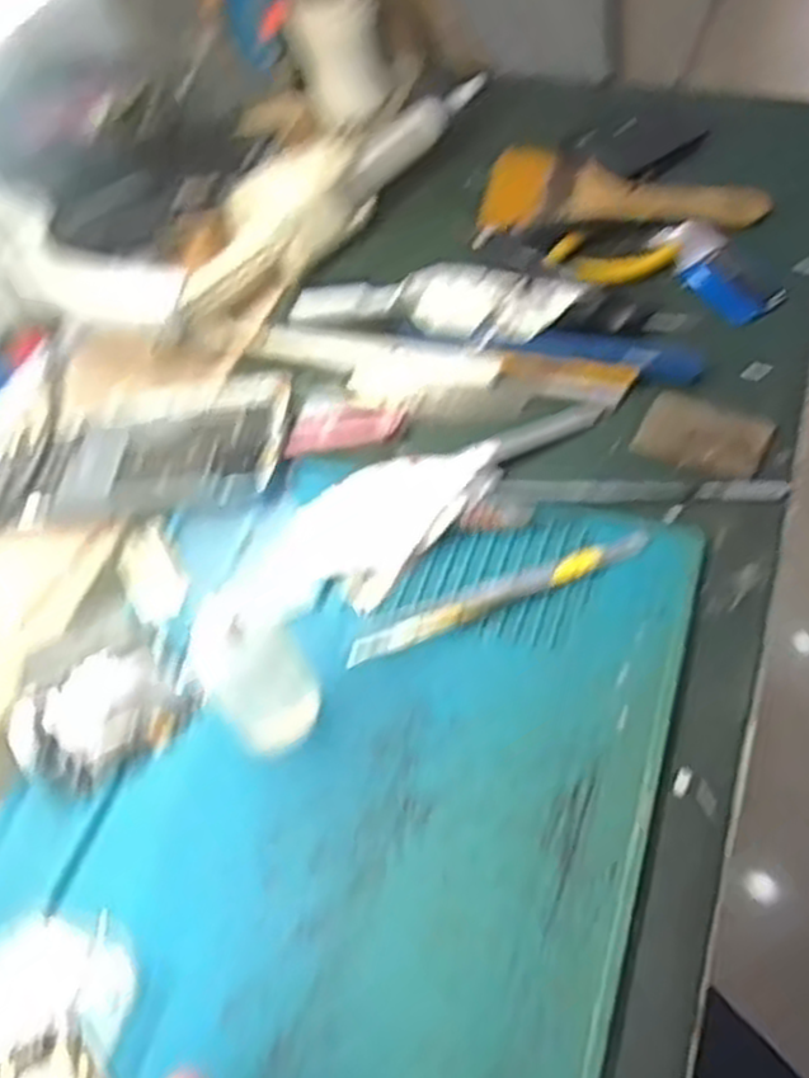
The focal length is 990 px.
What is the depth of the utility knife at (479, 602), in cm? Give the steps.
Edges: (348, 655), (648, 537)
Physical size across the line of sight ≈ 14.1 cm
Size in pixels = sqrt((648 - 348)^2 + (655 - 537)^2) = 322 px
Depth = focal length * physical size / size in pixels = 990 * 14.1 / 322 = 43.4 cm
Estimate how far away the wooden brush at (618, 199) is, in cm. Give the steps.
Edges: (479, 201), (771, 199)
Physical size across the line of sight ≈ 17.5 cm
Size in pixels = sqrt((771 - 479)^2 + (201 - 199)^2) = 292 px
Depth = focal length * physical size / size in pixels = 990 * 17.5 / 292 = 59.3 cm
